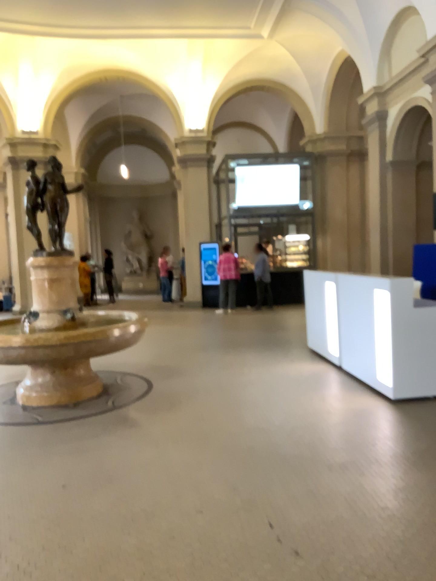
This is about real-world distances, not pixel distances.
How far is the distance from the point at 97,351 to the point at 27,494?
1.75 m

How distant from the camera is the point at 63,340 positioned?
15.5ft

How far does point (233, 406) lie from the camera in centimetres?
464

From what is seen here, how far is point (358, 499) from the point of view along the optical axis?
9.27 ft

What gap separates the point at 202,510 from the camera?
109 inches

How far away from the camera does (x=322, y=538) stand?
2.46 meters

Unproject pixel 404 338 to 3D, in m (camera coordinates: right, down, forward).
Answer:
(1.69, 0.45, 4.47)

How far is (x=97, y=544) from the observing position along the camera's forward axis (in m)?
2.48

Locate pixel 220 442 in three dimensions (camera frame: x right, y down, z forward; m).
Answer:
(0.01, 1.19, 3.78)

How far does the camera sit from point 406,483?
301cm

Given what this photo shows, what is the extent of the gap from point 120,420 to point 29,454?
875mm

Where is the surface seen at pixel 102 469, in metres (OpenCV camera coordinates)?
(-0.80, 1.24, 3.35)

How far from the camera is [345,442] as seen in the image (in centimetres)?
367

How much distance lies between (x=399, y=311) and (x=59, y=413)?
3262 mm

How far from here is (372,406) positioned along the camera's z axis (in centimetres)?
448

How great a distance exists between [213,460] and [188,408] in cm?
121
